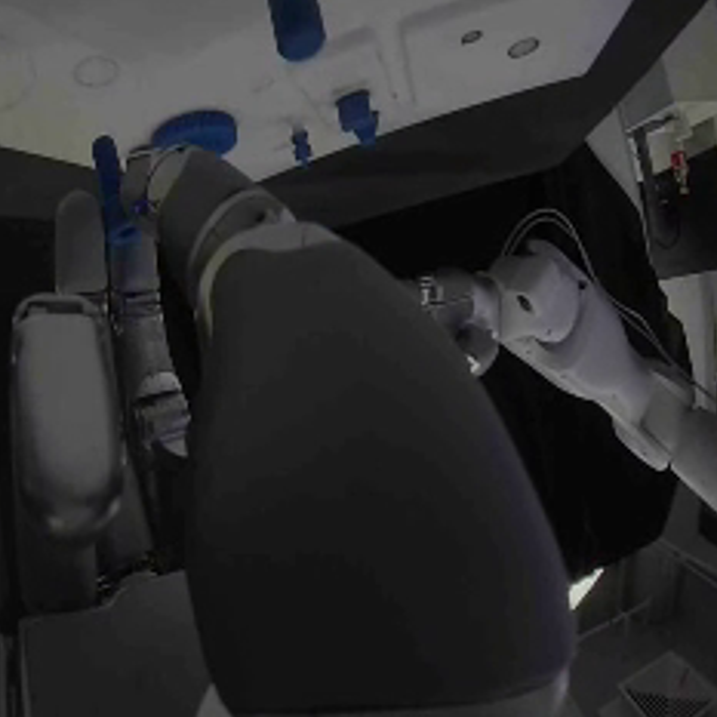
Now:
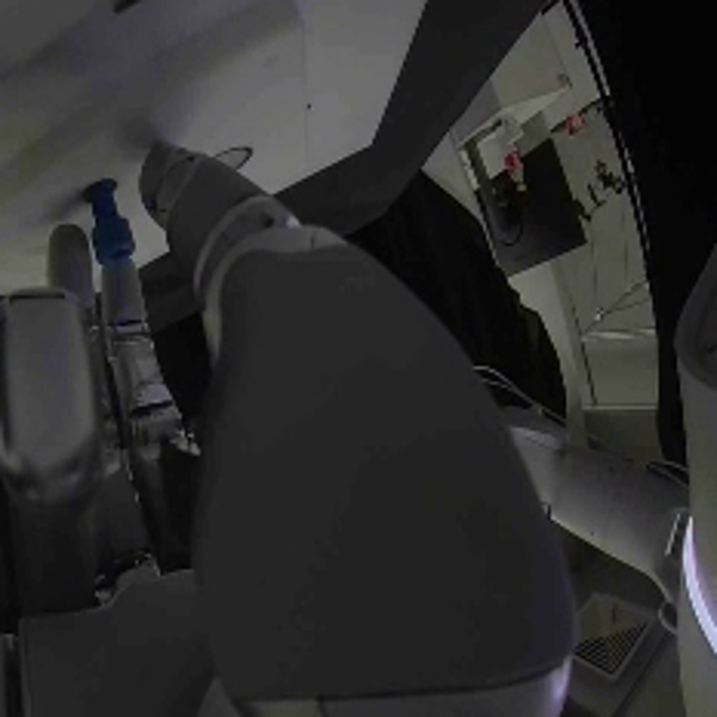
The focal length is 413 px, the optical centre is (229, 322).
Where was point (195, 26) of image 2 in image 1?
out of view
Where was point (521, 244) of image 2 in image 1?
[676, 250]
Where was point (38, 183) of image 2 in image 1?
[455, 18]
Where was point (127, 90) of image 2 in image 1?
out of view
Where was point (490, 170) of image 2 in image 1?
[656, 165]
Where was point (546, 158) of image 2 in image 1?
[711, 169]
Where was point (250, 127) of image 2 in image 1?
[544, 30]
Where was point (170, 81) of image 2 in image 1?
out of view
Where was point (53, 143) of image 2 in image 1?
[475, 0]
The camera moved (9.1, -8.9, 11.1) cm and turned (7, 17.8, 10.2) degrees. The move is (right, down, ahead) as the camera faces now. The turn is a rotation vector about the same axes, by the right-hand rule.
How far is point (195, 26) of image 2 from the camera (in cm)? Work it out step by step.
Match in image 1: out of view, so can't triangulate
Estimated depth ≈ 8.6 cm
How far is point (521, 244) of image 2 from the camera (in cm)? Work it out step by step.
Match in image 1: (676, 250)
Lens distortion: too large to triangulate
Estimated depth ≈ 142.2 cm
